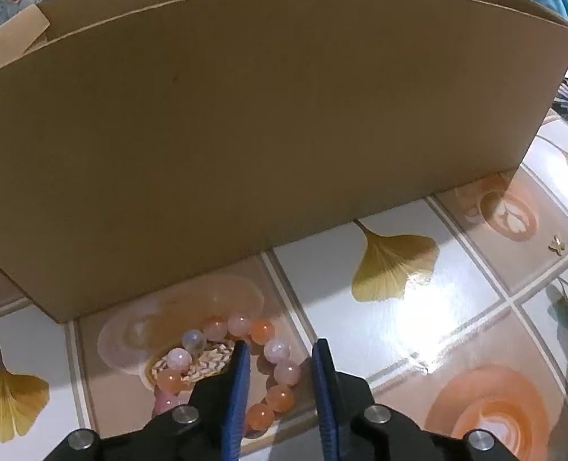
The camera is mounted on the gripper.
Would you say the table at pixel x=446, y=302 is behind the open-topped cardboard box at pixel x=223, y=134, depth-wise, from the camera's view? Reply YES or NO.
YES
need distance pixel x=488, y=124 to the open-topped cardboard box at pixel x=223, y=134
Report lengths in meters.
It's about 0.131 m.
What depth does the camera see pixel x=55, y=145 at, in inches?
It's 2.9 in away.
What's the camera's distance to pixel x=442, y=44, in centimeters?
Looks like 9.6 cm.
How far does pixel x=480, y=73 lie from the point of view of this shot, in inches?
4.5 in, roughly.
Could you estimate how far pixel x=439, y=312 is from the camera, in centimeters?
The depth is 13.4 cm.
